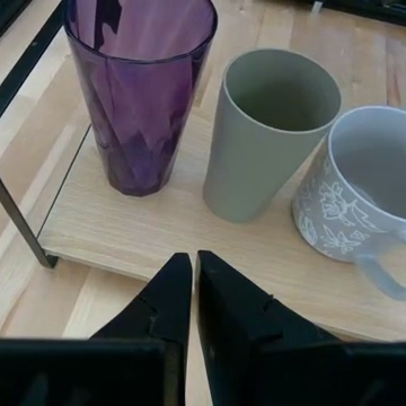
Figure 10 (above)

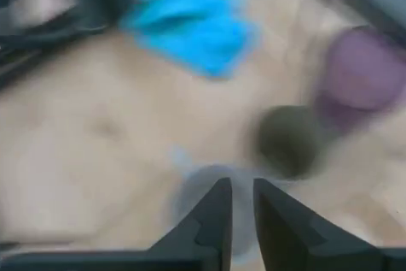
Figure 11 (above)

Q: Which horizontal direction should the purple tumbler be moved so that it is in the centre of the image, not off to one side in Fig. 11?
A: left
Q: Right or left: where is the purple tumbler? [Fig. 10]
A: left
